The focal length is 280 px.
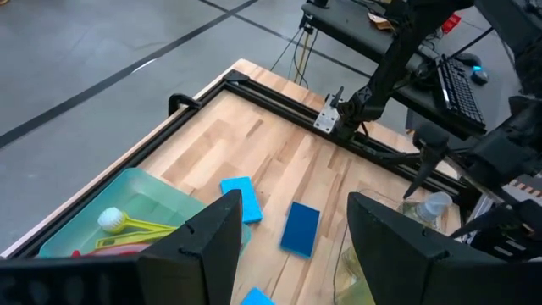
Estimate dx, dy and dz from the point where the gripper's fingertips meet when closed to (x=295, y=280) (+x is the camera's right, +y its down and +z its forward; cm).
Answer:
(2.9, 21.0, 38.8)

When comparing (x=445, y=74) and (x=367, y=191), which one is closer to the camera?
(x=367, y=191)

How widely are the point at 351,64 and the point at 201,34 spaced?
1.49 metres

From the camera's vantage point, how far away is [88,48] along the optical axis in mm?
2046

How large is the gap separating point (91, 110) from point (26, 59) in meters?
0.65

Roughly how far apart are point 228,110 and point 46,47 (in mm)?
2028

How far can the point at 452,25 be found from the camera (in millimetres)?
1118

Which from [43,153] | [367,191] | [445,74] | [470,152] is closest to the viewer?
[470,152]

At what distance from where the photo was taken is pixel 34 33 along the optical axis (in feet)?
6.58

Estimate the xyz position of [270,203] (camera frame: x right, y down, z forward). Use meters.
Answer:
(-0.006, 0.105, 0.590)

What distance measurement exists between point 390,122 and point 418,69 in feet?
4.88

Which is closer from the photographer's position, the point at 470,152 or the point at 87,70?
the point at 470,152

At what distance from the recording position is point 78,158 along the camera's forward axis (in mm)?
1468

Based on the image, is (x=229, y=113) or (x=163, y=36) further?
(x=163, y=36)

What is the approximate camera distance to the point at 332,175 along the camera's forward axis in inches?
26.80

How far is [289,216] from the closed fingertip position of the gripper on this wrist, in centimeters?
47.3

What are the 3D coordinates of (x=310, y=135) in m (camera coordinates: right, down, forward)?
(0.102, -0.055, 0.758)

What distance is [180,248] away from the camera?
0.204 ft

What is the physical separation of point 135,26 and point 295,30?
1.63m

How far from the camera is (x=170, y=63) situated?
2160mm

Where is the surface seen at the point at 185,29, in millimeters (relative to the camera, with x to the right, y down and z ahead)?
(-821, -1166, 2530)

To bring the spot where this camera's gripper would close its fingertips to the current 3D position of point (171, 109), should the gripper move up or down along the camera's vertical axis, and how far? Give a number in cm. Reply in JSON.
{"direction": "up", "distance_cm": 13.5}

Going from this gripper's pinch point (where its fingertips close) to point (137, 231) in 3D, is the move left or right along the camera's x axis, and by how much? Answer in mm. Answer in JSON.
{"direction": "left", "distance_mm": 247}

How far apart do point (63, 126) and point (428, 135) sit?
6.132 feet

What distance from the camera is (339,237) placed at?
57.5cm

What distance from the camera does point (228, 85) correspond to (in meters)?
0.79

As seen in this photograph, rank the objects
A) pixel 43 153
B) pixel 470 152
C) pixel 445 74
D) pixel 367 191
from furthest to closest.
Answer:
pixel 43 153 > pixel 445 74 > pixel 367 191 > pixel 470 152
